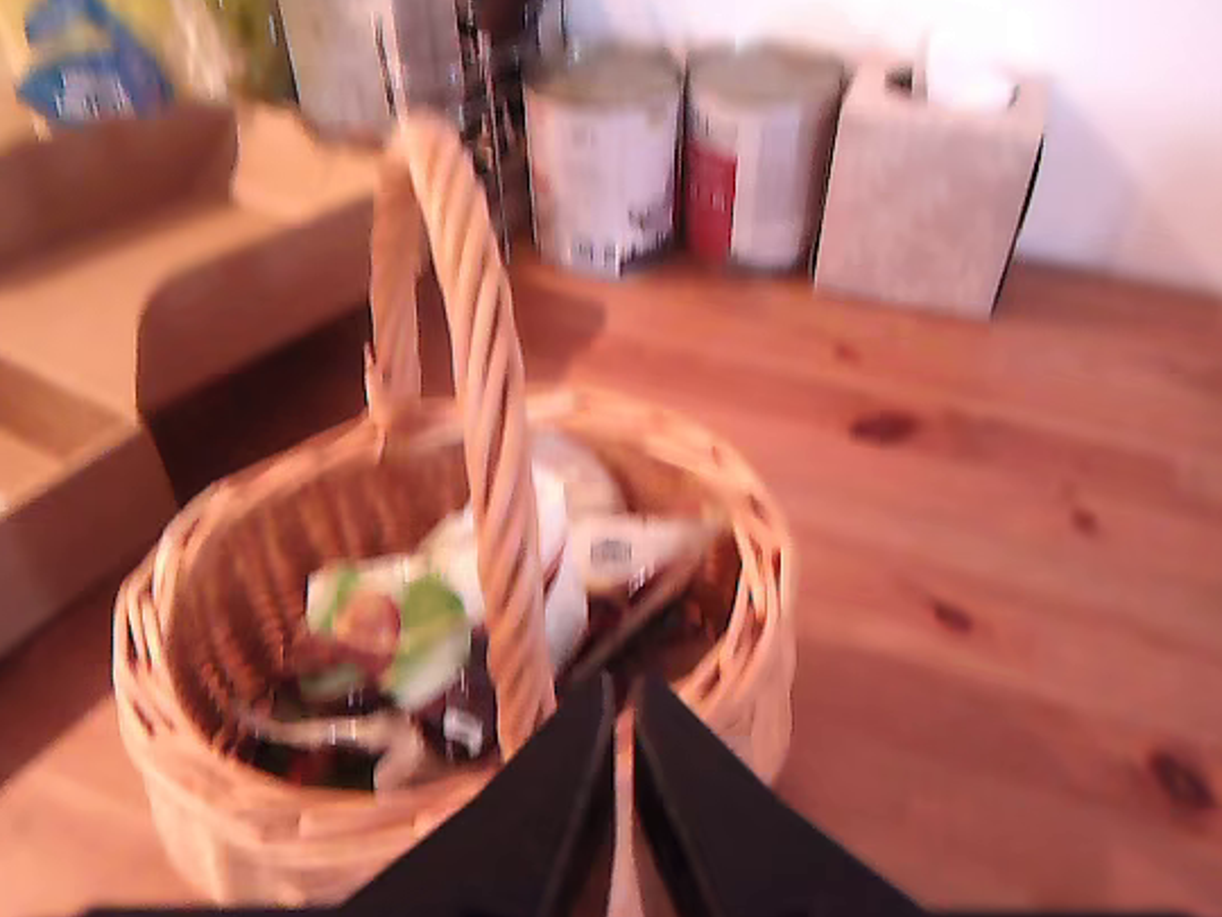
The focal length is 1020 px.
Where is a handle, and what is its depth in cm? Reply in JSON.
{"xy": [426, 175], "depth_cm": 22.8}
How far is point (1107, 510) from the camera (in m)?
0.513
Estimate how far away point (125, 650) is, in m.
0.310
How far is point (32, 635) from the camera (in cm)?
46.5
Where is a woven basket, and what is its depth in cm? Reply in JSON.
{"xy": [207, 616], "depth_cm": 34.8}
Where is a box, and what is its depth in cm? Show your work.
Position in the image: (931, 189)
Edges: (910, 307), (945, 108)
Apparent size = √((945 - 910)² + (307 - 108)²) = 202 px
Actual size ≈ 12.3 cm
Distance from the camera = focal length · actual size / apparent size = 1020 · 12.3 / 202 = 62.1 cm
